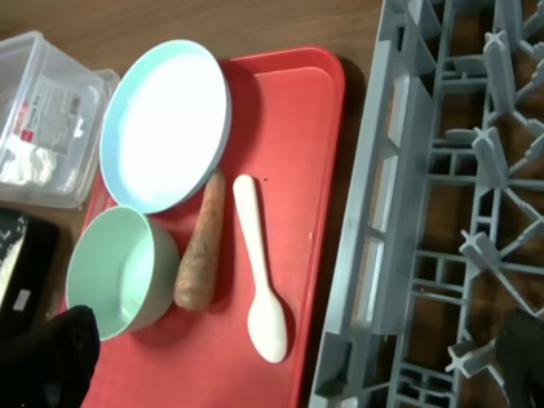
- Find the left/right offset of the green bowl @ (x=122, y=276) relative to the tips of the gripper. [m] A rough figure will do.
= 0.18 left
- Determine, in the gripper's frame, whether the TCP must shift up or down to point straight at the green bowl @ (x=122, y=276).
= down
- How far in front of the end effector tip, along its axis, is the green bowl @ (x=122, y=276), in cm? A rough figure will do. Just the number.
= 26
